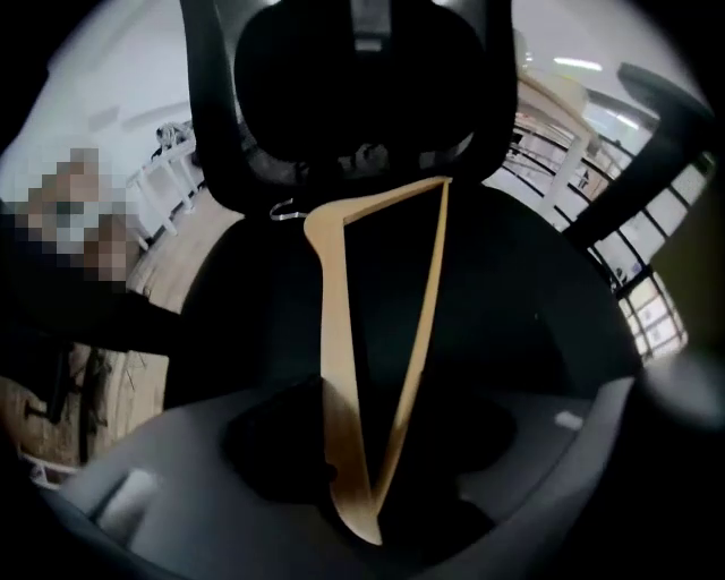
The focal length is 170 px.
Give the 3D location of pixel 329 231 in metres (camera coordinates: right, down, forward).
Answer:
(-0.033, -0.048, 0.139)

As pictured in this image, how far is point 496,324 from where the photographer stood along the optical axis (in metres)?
0.108

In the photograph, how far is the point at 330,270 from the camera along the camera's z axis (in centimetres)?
12.6

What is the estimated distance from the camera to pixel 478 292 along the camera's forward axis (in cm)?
12.3

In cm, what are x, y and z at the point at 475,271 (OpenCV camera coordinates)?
(9.3, -1.5, 13.4)

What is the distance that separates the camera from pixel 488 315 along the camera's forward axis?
0.112 metres

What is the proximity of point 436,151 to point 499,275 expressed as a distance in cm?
23.2

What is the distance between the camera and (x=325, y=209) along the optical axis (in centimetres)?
15.1

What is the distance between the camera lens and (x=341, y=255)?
13.0 cm

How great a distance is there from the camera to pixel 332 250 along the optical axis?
0.132m

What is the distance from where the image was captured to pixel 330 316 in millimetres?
108

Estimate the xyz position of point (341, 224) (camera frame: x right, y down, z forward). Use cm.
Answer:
(-2.3, -5.5, 14.1)

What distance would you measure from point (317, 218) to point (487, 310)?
163 millimetres

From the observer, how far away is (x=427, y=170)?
24.5cm

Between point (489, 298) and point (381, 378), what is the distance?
10.3 cm
